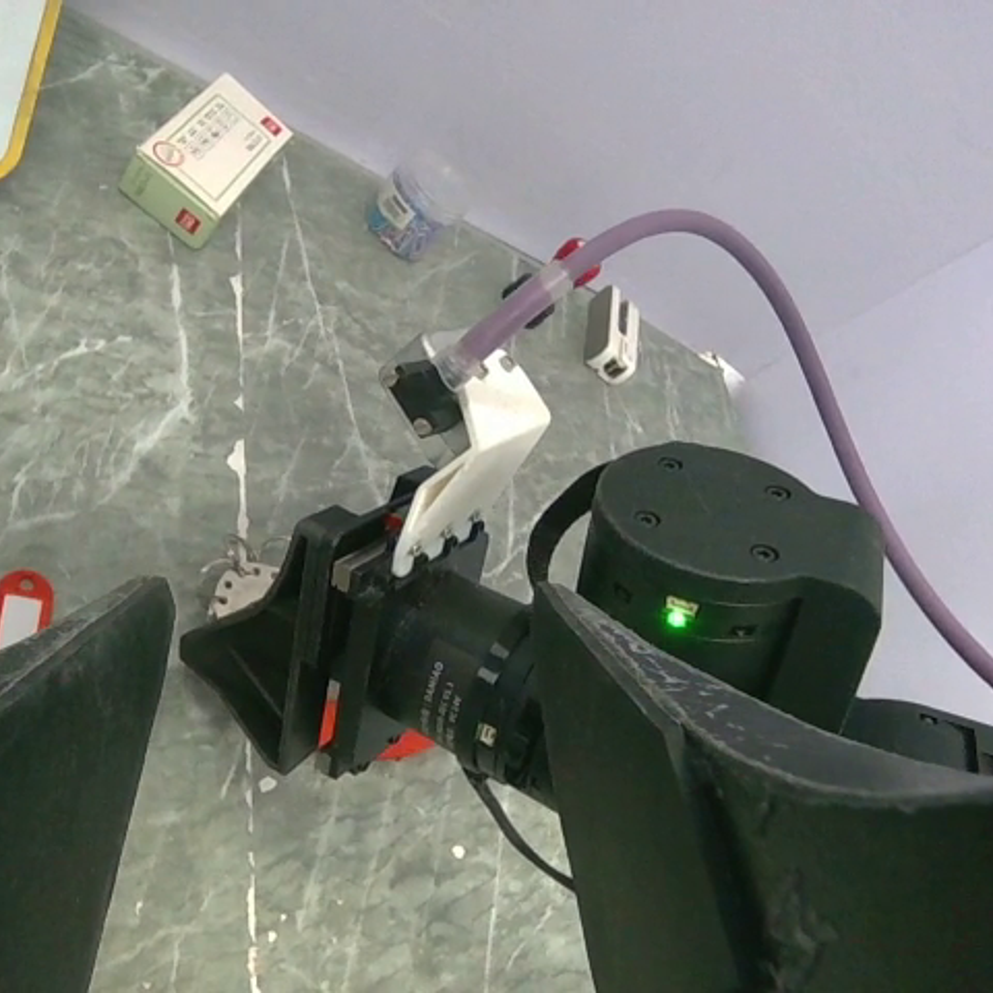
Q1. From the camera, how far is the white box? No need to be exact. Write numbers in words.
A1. forty-five centimetres

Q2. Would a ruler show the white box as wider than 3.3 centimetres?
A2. yes

